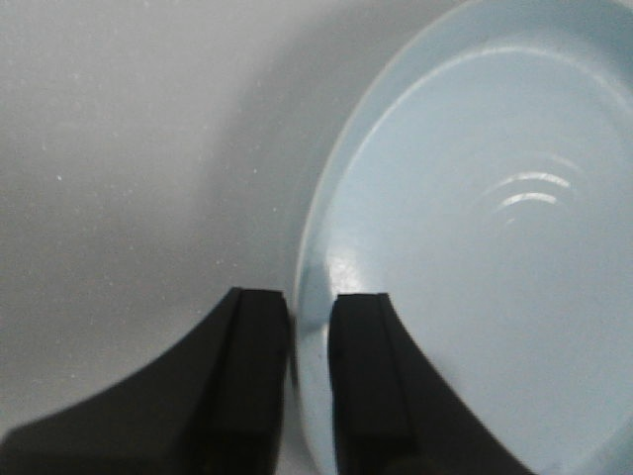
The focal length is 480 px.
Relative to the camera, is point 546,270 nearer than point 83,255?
No

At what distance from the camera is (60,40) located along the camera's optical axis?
130mm

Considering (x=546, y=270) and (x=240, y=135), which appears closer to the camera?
(x=240, y=135)

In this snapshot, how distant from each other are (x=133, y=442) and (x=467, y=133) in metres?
0.135

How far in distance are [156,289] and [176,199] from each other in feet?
0.089

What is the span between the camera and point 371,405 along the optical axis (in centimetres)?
7.6

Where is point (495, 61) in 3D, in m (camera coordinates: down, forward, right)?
(-0.050, 0.160, 0.058)

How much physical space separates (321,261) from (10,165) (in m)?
0.089

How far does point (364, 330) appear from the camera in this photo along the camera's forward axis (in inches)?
3.88

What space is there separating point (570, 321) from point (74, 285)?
170 millimetres

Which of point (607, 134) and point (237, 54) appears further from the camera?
point (607, 134)

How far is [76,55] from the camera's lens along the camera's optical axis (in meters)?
0.131

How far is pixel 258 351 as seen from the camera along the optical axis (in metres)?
0.089

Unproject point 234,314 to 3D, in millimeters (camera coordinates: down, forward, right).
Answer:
(21, 101, -17)

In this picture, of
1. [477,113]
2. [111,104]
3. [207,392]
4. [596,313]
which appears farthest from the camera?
[596,313]

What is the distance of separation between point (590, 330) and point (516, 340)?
0.112 ft

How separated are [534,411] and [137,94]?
17.4 cm

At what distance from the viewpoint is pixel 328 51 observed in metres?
0.152

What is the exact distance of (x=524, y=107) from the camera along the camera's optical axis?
0.544 feet

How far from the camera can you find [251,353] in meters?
0.088

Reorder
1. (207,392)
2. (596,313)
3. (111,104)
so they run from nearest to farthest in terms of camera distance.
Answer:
(207,392) < (111,104) < (596,313)

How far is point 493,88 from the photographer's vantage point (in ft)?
0.529

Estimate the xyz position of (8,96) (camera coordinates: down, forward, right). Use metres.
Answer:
(-0.031, 0.127, -0.080)
